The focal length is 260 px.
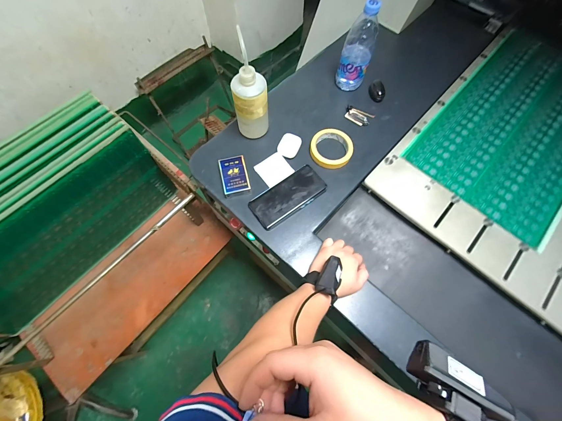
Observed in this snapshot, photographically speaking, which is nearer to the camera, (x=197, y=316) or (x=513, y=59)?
(x=513, y=59)

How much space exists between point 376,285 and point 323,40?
869 mm

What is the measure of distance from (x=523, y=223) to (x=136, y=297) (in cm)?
103.5

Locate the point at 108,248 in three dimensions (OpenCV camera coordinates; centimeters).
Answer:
(-56.7, 12.6, 85.8)

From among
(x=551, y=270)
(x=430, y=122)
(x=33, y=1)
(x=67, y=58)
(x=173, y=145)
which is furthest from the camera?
(x=173, y=145)

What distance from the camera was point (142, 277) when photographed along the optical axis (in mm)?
839

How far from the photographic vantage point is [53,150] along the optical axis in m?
0.617

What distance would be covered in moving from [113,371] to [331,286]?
124.7 centimetres

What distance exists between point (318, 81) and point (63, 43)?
1112mm

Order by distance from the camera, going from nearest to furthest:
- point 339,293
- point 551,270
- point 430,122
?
point 339,293
point 551,270
point 430,122

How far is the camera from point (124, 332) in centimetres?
77.5

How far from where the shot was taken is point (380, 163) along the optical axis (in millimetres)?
607

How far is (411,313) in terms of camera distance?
52.4 centimetres

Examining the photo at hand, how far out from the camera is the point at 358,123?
0.662 metres

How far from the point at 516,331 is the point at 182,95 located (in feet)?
6.228

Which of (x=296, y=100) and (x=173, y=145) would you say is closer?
(x=296, y=100)

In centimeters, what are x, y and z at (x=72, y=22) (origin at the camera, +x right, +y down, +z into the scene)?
(-83.1, -75.0, 104.0)

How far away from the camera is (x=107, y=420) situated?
3.806 feet

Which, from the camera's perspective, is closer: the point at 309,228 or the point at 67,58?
the point at 309,228

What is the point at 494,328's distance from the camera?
51.1 centimetres

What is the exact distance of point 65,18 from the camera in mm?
1022

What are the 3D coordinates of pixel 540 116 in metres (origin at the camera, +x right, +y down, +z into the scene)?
(0.671, -0.243, 0.675)

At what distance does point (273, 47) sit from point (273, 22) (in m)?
0.149
